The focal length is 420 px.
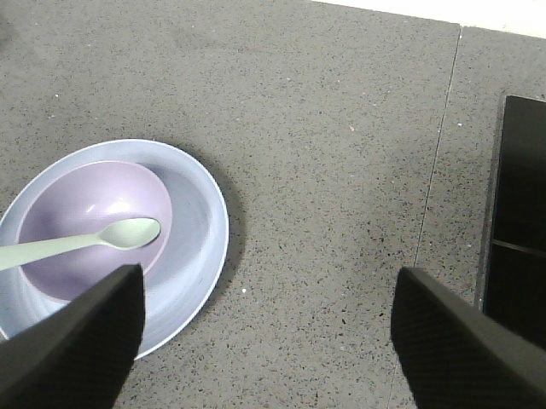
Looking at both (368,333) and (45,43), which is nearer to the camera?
(368,333)

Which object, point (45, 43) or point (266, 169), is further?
point (45, 43)

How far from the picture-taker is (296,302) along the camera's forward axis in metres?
0.376

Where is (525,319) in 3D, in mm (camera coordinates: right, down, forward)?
(212, 109, 357)

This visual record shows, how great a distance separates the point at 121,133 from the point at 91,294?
42.8 cm

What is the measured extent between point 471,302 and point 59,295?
0.346m

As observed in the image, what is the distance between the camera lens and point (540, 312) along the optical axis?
0.359 metres

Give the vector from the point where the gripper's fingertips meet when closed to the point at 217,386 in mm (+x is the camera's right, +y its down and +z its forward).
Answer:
(-46, 130, 226)

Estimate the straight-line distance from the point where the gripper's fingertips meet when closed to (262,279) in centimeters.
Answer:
27.5

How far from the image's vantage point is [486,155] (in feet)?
1.451

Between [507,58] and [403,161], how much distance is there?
0.201m

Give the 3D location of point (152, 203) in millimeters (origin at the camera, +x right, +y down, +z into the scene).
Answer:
(-119, 12, 417)

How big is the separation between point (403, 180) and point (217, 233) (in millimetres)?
196

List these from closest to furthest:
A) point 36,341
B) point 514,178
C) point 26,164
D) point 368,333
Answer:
point 36,341 → point 368,333 → point 514,178 → point 26,164

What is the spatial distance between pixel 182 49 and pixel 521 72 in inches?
16.37

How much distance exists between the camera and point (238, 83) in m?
0.518

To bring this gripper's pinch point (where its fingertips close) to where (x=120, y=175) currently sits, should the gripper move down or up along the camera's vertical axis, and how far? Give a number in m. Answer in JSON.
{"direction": "up", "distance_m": 0.045}

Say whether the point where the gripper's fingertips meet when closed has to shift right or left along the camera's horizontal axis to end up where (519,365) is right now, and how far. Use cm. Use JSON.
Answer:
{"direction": "right", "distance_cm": 4.2}

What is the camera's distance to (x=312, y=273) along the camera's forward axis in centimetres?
38.9

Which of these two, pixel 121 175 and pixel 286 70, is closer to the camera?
pixel 121 175

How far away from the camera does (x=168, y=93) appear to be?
51.8 centimetres

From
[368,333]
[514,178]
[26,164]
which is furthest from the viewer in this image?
[26,164]

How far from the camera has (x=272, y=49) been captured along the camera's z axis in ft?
1.781

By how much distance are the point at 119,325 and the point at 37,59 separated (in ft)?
1.946

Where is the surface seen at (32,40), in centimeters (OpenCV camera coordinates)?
(-33.6, -21.1, 59.2)

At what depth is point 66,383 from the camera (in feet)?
0.234

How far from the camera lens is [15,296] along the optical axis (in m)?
0.379
